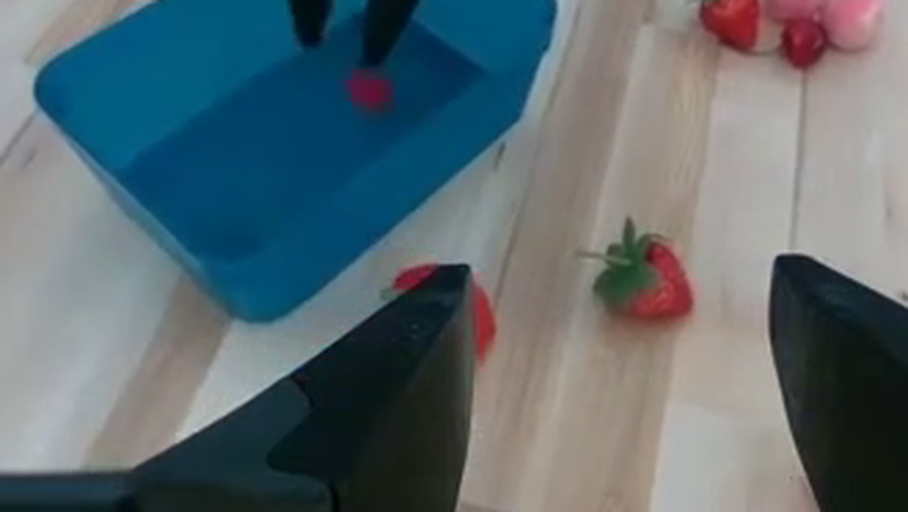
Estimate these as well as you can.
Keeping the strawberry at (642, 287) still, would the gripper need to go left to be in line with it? no
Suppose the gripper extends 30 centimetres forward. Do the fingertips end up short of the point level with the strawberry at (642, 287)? no
